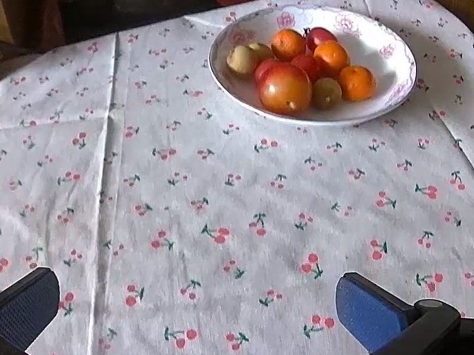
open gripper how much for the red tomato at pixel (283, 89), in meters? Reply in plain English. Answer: The breadth of the red tomato at pixel (283, 89) is about 0.040 meters.
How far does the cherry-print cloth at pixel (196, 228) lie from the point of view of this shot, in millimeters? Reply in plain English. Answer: Measured from the camera, the cherry-print cloth at pixel (196, 228) is 294 millimeters away.
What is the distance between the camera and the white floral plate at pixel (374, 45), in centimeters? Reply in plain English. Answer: The distance between the lens and the white floral plate at pixel (374, 45) is 38.4 centimeters.
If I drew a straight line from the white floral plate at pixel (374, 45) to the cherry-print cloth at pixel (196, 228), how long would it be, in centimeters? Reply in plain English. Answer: In the real scene, the white floral plate at pixel (374, 45) and the cherry-print cloth at pixel (196, 228) are separated by 25.3 centimeters, point to point.
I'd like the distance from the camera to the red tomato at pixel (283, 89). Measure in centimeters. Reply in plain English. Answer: The red tomato at pixel (283, 89) has a depth from the camera of 31.8 centimeters.
